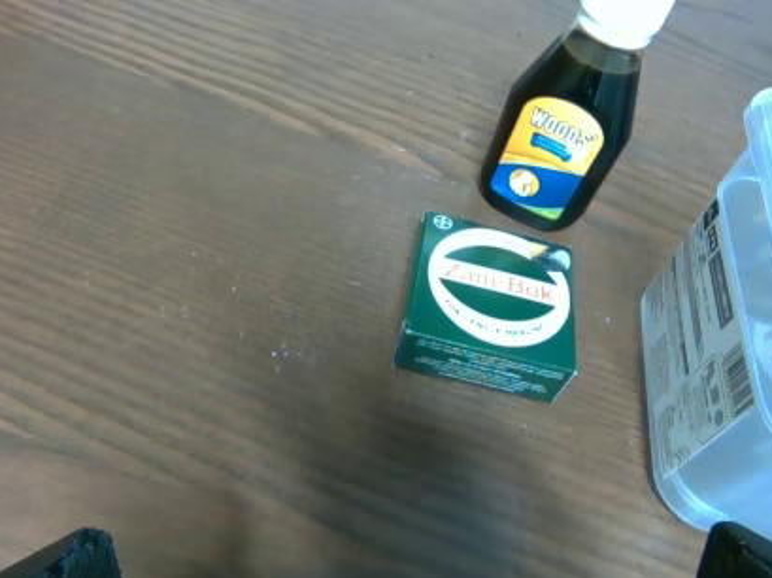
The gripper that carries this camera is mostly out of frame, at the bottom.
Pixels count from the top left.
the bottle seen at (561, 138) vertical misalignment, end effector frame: up: 0.04 metres
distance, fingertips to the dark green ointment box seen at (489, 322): 0.14 metres
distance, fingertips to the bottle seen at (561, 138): 0.21 metres
